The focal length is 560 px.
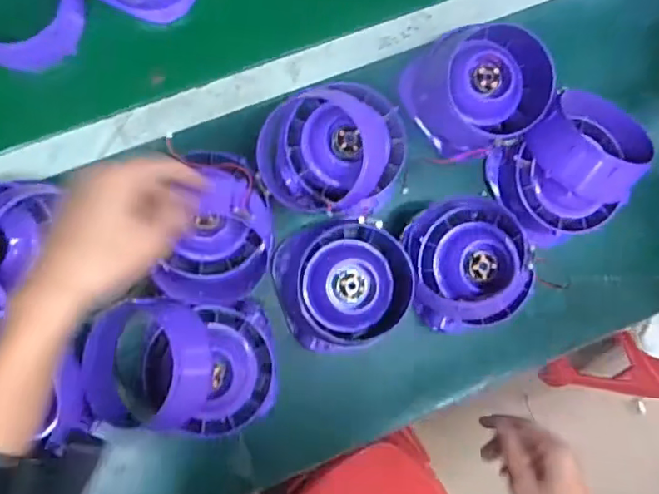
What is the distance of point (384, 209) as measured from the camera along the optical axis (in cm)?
63.7

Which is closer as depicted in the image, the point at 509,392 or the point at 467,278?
the point at 467,278

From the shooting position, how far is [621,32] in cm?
73.3

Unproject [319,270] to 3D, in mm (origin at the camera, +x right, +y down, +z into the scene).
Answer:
(-12, 24, 588)

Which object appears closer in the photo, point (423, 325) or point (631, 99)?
point (423, 325)

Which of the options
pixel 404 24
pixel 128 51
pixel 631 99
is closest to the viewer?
pixel 404 24

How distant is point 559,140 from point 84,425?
1.809ft

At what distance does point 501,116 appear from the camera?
24.13 inches

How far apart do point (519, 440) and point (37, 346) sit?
1.340 feet

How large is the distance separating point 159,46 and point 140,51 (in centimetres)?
3.3

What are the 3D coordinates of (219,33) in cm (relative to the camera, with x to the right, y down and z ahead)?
(-18.9, -36.5, 94.4)

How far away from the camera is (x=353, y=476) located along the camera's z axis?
95.2cm

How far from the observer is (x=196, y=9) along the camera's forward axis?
90.9 centimetres

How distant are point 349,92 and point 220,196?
17.4cm

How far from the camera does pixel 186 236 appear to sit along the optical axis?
0.546m

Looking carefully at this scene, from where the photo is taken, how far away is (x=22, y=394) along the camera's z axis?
33.1 centimetres

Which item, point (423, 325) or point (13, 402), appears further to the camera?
point (423, 325)

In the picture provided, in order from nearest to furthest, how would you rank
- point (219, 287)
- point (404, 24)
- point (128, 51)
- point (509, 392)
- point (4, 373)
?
point (4, 373), point (219, 287), point (404, 24), point (128, 51), point (509, 392)

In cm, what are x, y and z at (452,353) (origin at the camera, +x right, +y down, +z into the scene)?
(13.4, 11.6, 62.9)

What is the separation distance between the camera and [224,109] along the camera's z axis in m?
0.605

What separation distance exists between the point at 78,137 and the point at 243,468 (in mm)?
401

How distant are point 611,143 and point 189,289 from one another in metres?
0.471

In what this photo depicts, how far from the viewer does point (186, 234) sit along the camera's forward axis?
546mm
